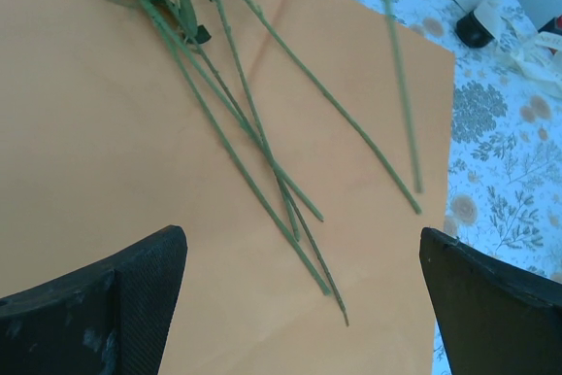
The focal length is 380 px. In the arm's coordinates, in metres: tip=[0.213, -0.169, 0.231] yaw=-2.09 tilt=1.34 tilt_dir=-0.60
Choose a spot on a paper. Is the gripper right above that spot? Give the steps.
Paper: at (109, 155)
Spot straight below the gripper: (217, 309)
Offset right in the image: about -0.115 m
Offset up in the image: about 0.129 m
Image right, in the arm's axes = (cos(yaw), sin(yaw)) = (cos(-2.09), sin(-2.09)) = (-0.496, -0.868)
Image up, in the arm's axes = (-sin(yaw), cos(yaw)) = (0.868, -0.496)
Move = offset right * image right + offset up * image up = -0.115 * (-0.496, -0.868) + 0.129 * (0.868, -0.496) = (0.169, 0.036) m
Target = tip + move = (0.213, -0.169) + (0.169, 0.036) = (0.382, -0.133) m
Length of the move = sqrt(0.169^2 + 0.036^2) = 0.173 m
Lined up (within 0.02 m)? 0.173 >= 0.02, so no
